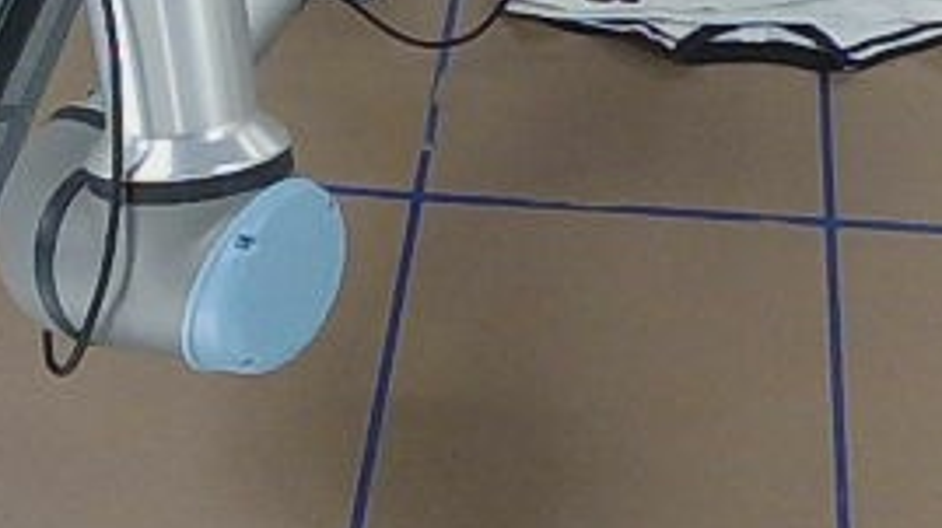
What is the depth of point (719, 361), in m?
1.149
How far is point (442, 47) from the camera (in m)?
1.367
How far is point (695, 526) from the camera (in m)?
1.061
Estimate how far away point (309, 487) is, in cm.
107.9
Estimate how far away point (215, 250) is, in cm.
70.7
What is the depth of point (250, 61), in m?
0.727
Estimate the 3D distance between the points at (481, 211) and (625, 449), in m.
0.284
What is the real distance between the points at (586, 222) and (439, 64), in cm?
25.7
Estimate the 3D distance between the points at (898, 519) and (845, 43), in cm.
53.0
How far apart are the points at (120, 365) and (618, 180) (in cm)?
49.0
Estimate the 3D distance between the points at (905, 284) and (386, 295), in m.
0.479
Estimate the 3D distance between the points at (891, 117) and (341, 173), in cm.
55.5
